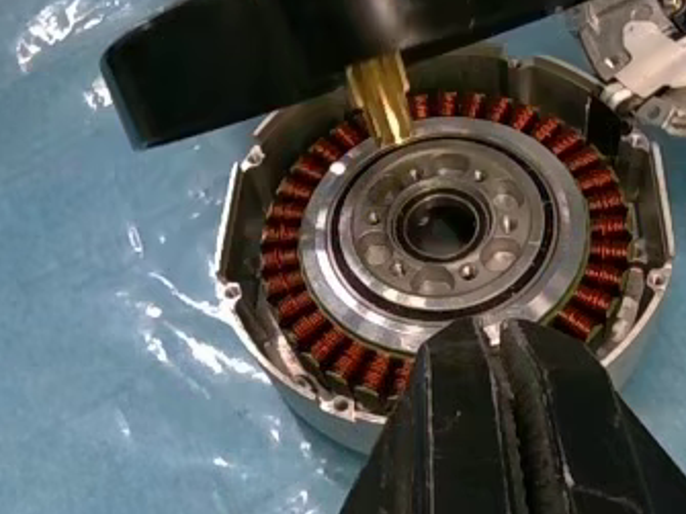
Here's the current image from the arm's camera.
1. So how far away from us is the motor housing at column 443, row 238 in this picture, in centimeters? Use a full sentence.
The z-distance from the camera to the motor housing at column 443, row 238 is 16.7cm.
2. Of pixel column 465, row 334 and pixel column 11, row 328, which is a longer way from the camera? Use a full sentence.
Between pixel column 465, row 334 and pixel column 11, row 328, the one lying at greater depth is pixel column 11, row 328.
3. Please report the distance between the lens and pixel column 531, row 502. [centimeters] Use a full sentence.
Looking through the camera, pixel column 531, row 502 is about 6.8cm away.
4. So how far is pixel column 531, row 502 from the motor housing at column 443, row 238, in centimeters? Use a full sentence.
Taking depth into account, pixel column 531, row 502 and the motor housing at column 443, row 238 are 10.2cm apart.
5. Is the distance from the camera to pixel column 510, row 443 greater than the distance to pixel column 168, row 199? Return a boolean.
False
